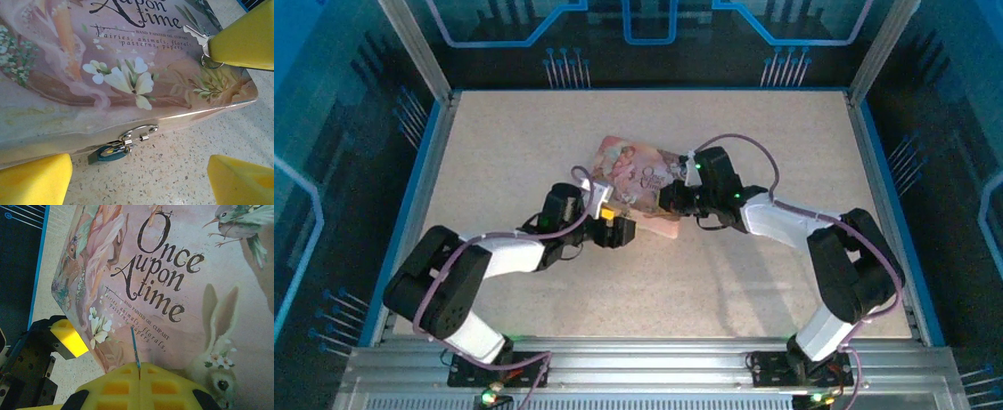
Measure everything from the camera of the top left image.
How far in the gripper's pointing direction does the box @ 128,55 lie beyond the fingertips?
26 mm.
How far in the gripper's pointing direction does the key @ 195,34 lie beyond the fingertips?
77 mm.
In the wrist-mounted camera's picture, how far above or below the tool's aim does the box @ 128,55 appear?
54 mm up.
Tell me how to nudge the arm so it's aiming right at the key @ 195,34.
44 mm to the right, then 61 mm up.
